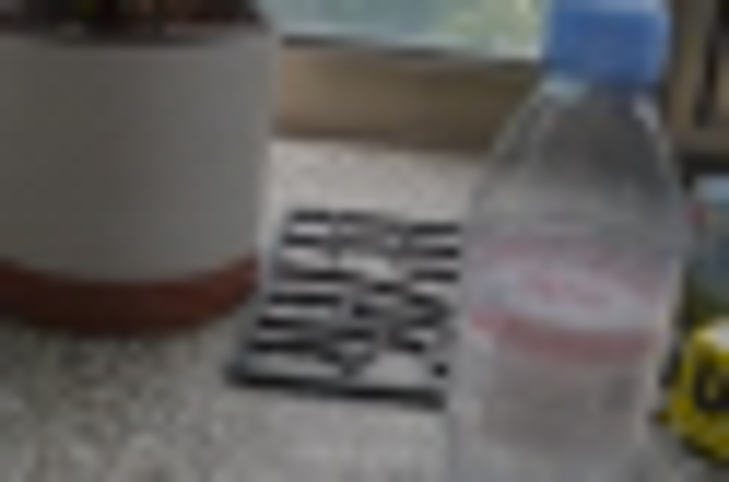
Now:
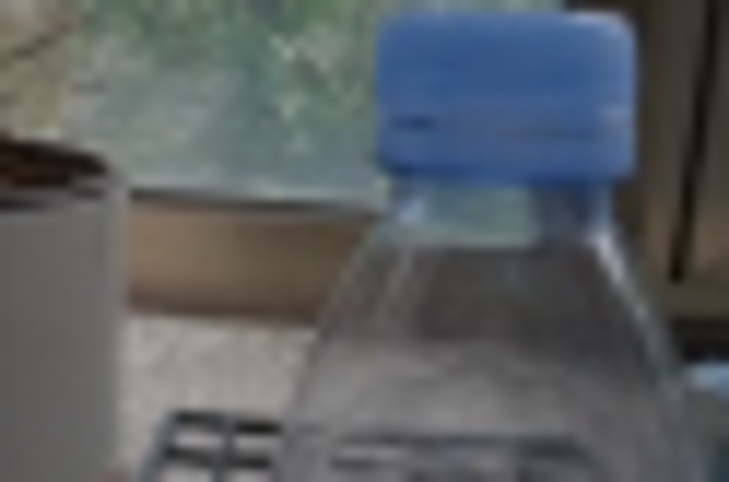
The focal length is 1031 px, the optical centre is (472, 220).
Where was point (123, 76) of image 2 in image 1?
out of view
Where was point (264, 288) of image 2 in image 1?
[356, 116]
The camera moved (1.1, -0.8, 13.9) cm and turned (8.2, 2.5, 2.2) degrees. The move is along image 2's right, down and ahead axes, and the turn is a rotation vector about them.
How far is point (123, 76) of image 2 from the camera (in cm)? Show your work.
Same point in image 1: out of view, so can't triangulate
Estimated depth ~ 71.0 cm
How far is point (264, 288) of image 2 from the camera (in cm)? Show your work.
Same point in image 1: (356, 116)
Lens distortion: small
Without the rotation = (356, 116) rotated by (-8.2, -2.5, -2.2) degrees = (310, 269)
Disparity in x = 310 - 264 = 46 px
Pixels from centre = 310 - 472 = -162 px
Depth = (focal length * move right - pixels from centre * move ahead) / disparity = (1031 * 1.1 - (-162) * 13.9) / 46 = (1134.1 - (-2251.8)) / 46 = 3385.9 / 46 = 73.6 cm
